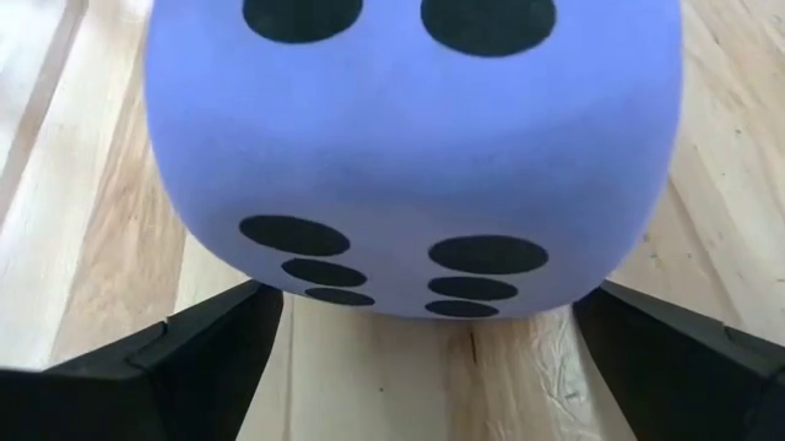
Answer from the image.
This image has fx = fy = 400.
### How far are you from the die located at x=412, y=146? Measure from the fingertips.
6.9 centimetres

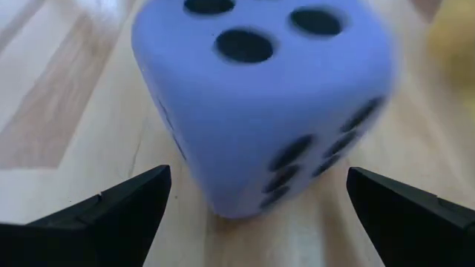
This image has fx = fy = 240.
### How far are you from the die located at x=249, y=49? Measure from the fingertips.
5.9 centimetres

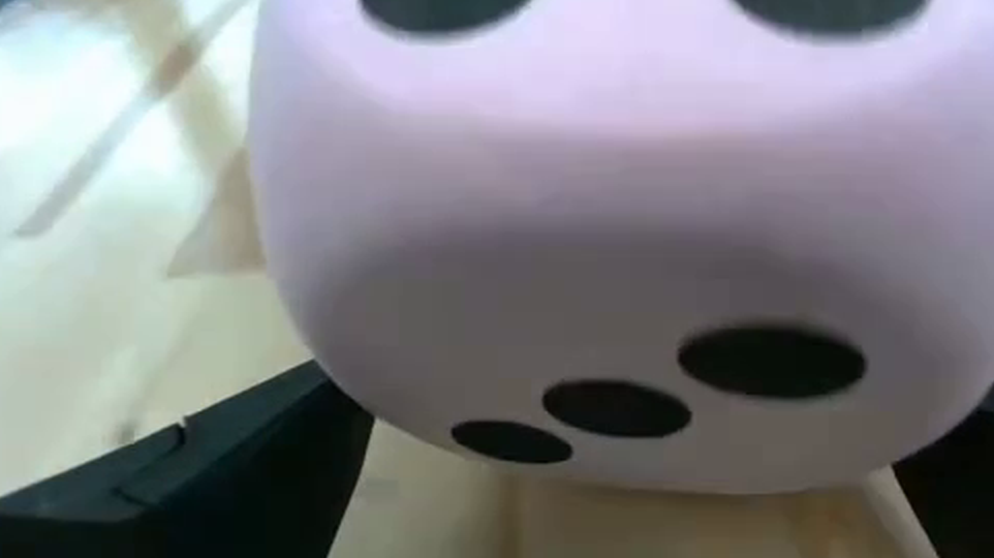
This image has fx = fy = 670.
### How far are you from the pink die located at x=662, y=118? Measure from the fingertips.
6.5 centimetres

